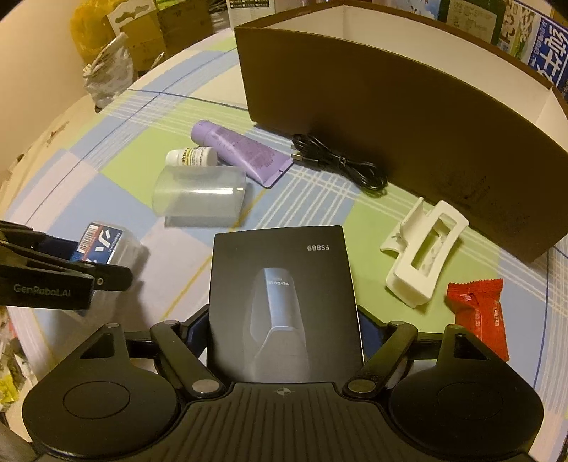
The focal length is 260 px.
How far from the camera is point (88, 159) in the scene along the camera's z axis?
0.274 m

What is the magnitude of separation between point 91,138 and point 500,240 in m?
0.521

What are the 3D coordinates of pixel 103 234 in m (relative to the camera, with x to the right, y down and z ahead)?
(-0.139, -0.008, 0.170)

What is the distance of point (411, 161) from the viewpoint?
0.183 metres

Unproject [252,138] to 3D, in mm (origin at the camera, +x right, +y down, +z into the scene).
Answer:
(-32, -108, 255)

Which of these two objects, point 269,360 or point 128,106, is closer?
point 269,360

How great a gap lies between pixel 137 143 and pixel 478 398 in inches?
14.17

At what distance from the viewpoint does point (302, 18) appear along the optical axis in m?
0.224

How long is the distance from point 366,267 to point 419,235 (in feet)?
0.143

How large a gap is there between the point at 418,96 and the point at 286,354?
0.558 ft

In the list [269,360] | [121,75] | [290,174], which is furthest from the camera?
[121,75]

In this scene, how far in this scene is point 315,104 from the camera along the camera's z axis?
0.197 m

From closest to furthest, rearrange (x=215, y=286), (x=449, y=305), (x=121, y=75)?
(x=215, y=286)
(x=449, y=305)
(x=121, y=75)

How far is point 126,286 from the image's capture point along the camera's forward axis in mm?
162

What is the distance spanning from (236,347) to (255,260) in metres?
0.043

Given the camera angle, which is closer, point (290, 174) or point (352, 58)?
point (352, 58)

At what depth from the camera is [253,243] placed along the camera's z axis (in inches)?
5.35

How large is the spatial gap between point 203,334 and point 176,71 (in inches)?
18.14

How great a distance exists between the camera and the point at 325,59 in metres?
0.155

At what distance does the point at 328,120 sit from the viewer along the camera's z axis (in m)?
0.202

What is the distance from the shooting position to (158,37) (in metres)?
0.719

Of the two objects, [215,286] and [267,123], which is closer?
[215,286]

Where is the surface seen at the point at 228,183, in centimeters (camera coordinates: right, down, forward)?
(-4.1, -4.5, 19.0)
